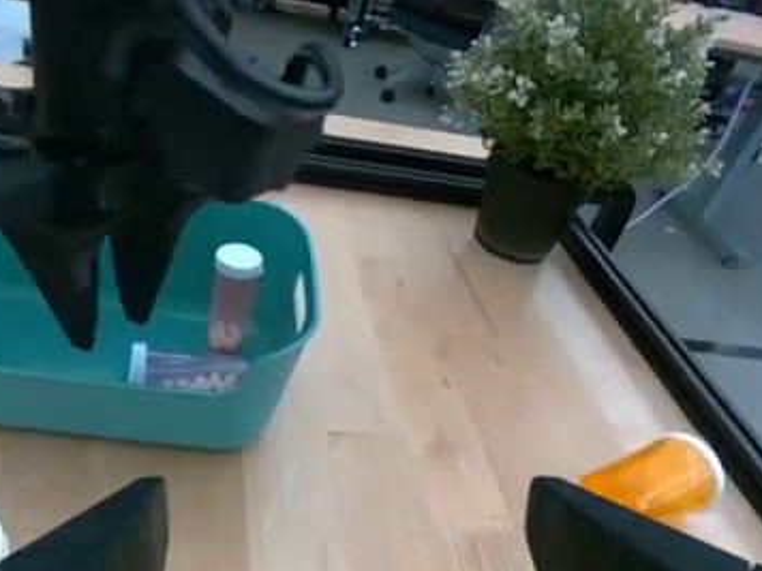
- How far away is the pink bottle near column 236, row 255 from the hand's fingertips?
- 28.8 centimetres.
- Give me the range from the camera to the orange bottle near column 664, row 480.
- 34.9 centimetres.
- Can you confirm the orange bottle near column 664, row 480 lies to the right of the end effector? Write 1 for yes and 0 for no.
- 1
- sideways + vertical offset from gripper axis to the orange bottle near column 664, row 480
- 18.4 centimetres right, 11.3 centimetres down.
